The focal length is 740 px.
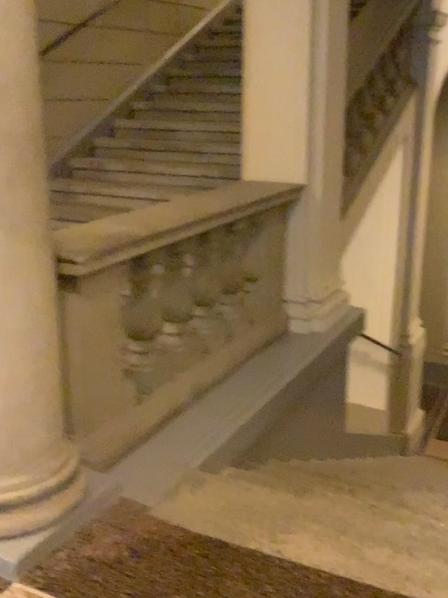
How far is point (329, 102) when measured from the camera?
13.7 ft

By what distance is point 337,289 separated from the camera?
468 centimetres

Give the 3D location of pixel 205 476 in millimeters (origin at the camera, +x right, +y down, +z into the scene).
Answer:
(-69, 676, 2842)

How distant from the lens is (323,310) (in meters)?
4.50

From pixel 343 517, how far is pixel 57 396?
1.08 m

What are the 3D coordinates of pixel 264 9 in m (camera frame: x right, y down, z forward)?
(0.22, -1.59, 4.04)

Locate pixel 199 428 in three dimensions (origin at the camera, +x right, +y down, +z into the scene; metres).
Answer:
(-0.11, 0.56, 3.22)

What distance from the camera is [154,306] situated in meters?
3.24

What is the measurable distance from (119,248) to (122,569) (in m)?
1.18

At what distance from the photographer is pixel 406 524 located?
2.67 m

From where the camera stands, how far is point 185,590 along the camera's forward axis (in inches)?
85.6

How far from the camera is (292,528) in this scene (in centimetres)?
245

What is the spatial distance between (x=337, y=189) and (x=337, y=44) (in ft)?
2.75

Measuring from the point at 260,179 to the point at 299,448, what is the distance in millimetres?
1617

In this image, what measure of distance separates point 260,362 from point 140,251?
1.24m

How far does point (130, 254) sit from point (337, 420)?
232cm

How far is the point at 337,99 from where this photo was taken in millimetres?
4204

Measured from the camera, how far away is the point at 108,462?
114 inches
